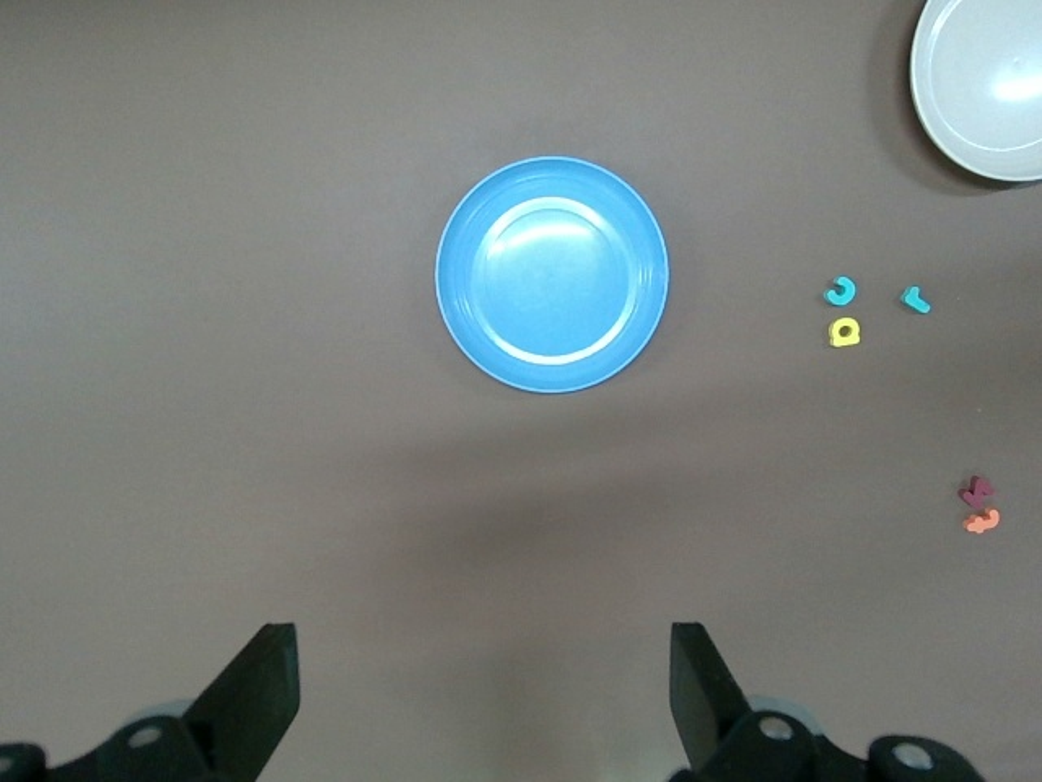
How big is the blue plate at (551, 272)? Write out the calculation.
True size ~ 19.7 cm
Edge pixels: (551, 158), (551, 391)
Size in the image = 391 - 158 = 233 px
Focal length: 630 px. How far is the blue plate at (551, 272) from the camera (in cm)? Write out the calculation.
Depth = focal length * true size / size in the image = 630 * 19.7 / 233 = 53.3 cm
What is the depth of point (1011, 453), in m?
0.586
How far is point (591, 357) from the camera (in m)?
0.561
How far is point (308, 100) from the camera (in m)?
0.534
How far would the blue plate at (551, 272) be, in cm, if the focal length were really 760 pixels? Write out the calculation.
Depth = focal length * true size / size in the image = 760 * 19.7 / 233 = 64.3 cm
